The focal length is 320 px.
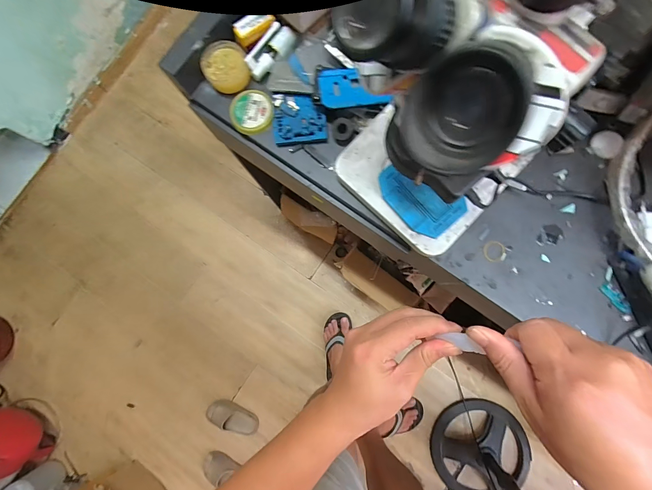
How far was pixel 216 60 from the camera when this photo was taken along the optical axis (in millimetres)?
490

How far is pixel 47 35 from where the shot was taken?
1149 mm

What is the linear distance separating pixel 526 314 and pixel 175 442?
50.26 inches

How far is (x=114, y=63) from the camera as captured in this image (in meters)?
1.358

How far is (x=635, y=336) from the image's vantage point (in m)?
0.411

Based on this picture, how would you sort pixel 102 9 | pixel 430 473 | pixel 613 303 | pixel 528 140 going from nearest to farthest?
pixel 528 140 < pixel 613 303 < pixel 430 473 < pixel 102 9

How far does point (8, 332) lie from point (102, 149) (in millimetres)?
821

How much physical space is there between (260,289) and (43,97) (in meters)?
1.132

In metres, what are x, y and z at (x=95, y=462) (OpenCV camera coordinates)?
(-0.861, 0.812, 1.177)

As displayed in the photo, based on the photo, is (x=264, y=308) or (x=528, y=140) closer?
(x=528, y=140)

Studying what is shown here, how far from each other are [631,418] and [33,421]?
1622 mm

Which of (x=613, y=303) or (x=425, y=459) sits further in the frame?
(x=425, y=459)

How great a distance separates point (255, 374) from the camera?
1.210 metres

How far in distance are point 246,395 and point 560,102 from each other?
4.206 feet

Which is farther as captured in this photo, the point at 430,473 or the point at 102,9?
the point at 102,9

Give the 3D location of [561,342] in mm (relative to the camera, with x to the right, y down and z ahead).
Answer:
(167, 69, 223)

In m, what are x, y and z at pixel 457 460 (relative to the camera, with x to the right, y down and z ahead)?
(0.455, 0.745, 1.091)

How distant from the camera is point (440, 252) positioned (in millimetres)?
429

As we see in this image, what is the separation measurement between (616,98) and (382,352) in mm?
477

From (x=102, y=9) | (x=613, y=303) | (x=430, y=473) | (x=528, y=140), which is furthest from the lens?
(x=102, y=9)

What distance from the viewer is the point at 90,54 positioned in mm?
1277

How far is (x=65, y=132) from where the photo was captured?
134.3 cm

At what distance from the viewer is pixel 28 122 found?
122.5 cm
